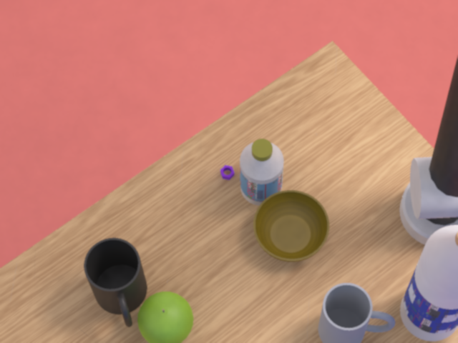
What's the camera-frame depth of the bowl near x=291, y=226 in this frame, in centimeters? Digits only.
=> 164
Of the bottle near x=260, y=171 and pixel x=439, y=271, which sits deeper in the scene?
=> bottle near x=260, y=171
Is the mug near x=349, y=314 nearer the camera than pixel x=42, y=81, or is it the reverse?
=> mug near x=349, y=314
